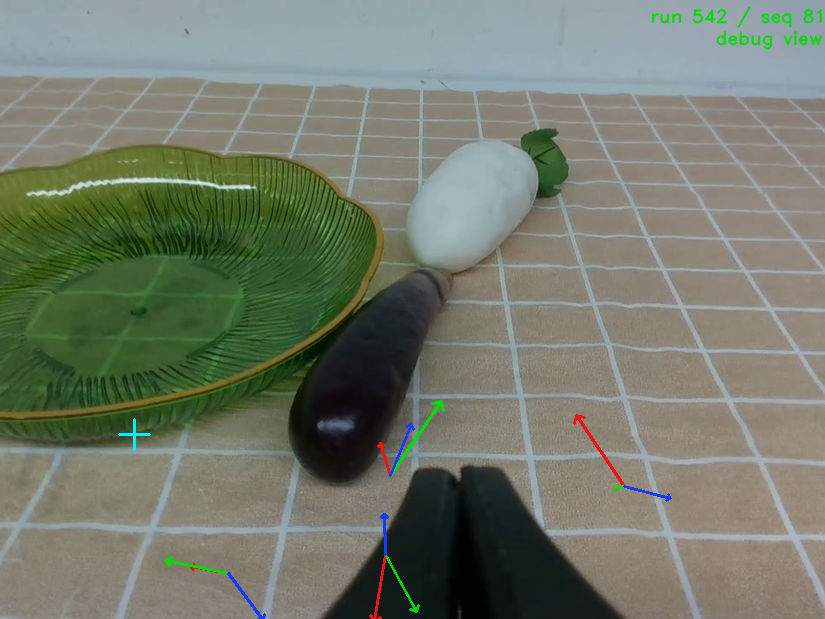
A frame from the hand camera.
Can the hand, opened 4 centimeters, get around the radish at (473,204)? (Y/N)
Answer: N
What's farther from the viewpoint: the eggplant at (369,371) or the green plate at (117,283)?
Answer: green plate
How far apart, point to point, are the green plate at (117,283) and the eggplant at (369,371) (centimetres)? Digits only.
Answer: 18.9
